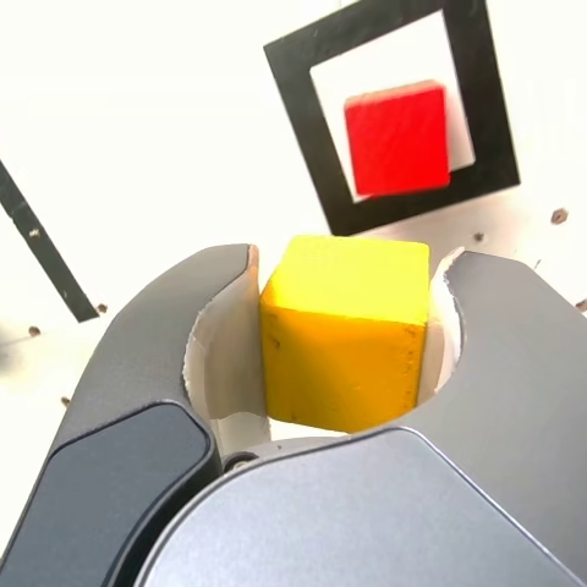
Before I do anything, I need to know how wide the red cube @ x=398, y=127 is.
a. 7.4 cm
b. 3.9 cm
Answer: b. 3.9 cm
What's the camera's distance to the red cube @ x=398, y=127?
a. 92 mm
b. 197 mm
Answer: b. 197 mm
